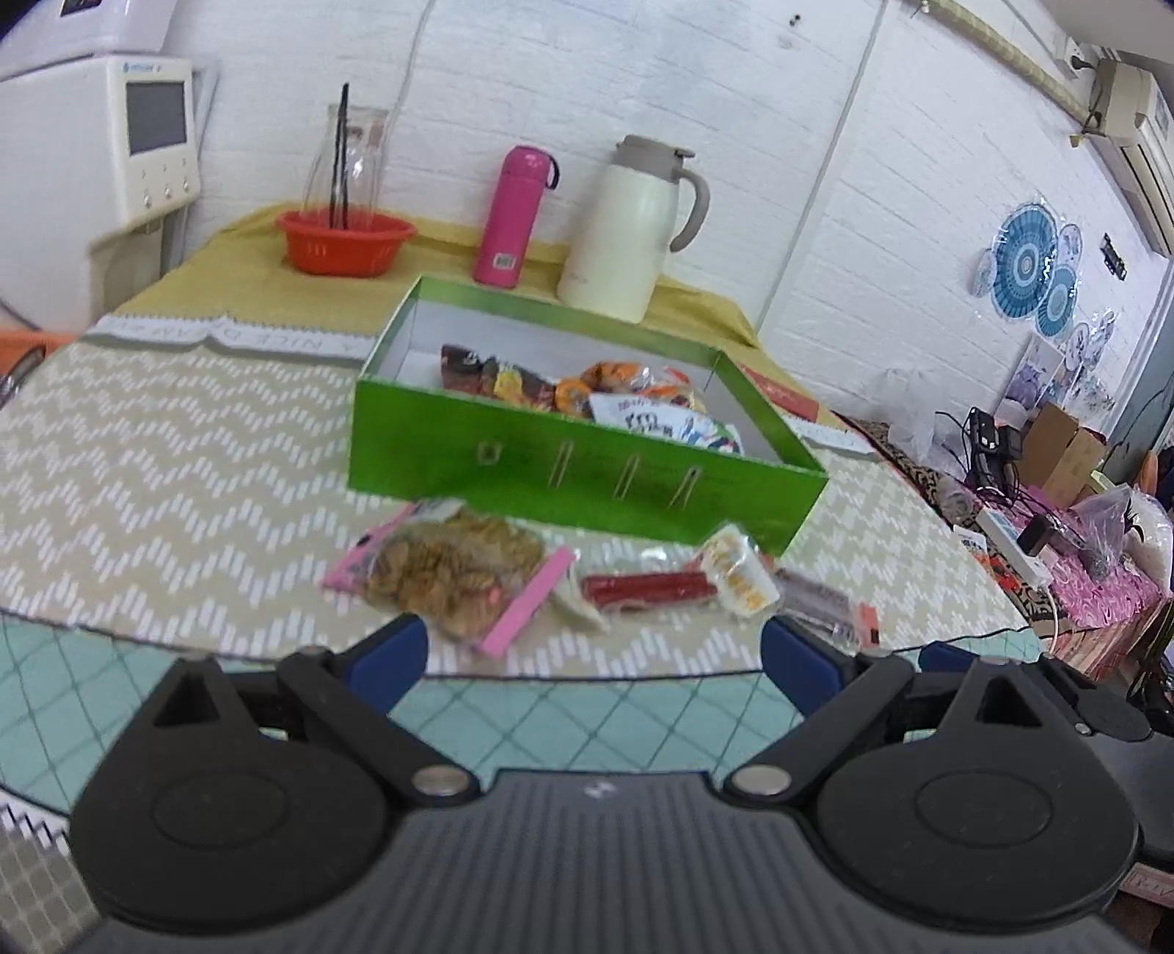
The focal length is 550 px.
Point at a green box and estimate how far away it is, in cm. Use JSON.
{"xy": [558, 470], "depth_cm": 28.6}
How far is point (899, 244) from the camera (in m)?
0.871
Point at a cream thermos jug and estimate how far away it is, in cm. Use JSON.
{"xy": [635, 224], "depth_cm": 65.4}
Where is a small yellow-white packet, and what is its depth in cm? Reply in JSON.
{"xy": [738, 573], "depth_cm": 29.8}
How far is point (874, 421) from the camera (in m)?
1.119
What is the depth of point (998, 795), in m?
0.046
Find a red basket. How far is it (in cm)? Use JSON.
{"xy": [345, 239], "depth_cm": 51.0}
